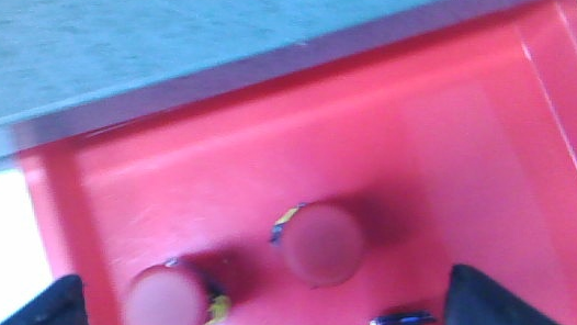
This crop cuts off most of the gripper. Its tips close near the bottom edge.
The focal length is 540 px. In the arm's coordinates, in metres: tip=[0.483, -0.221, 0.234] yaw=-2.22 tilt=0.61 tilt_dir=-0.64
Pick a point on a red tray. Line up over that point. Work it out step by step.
Red tray: at (465, 138)
Going straight down, the gripper lands at: (277, 305)
Error right in the picture ~ 0.116 m
Error up in the picture ~ 0.094 m
Picture right, in the arm's axes = (cos(yaw), sin(yaw)) = (cos(-2.22), sin(-2.22)) = (-0.605, -0.797)
Picture up, in the arm's axes = (-sin(yaw), cos(yaw)) = (0.797, -0.605)
Move = error right * picture right + error up * picture up = 0.116 * (-0.605, -0.797) + 0.094 * (0.797, -0.605) = (0.005, -0.149) m
New position = tip + move = (0.483, -0.221) + (0.005, -0.149) = (0.488, -0.370) m
Length of the move = sqrt(0.005**2 + (-0.149)**2) = 0.149 m
Already lined up (within 0.02 m)? 0.149 >= 0.02, so no
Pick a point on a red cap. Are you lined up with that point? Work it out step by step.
Red cap: at (168, 302)
Going straight down, the gripper lands at: (277, 305)
Error right in the picture ~ -0.047 m
Error up in the picture ~ 0.003 m
Picture right, in the arm's axes = (cos(yaw), sin(yaw)) = (cos(-2.22), sin(-2.22)) = (-0.605, -0.797)
Picture up, in the arm's axes = (-sin(yaw), cos(yaw)) = (0.797, -0.605)
Move = error right * picture right + error up * picture up = -0.047 * (-0.605, -0.797) + 0.003 * (0.797, -0.605) = (0.031, 0.036) m
New position = tip + move = (0.483, -0.221) + (0.031, 0.036) = (0.514, -0.185) m
Length of the move = sqrt(0.031**2 + 0.036**2) = 0.048 m
Lined up (within 0.02 m)? 0.048 >= 0.02, so no
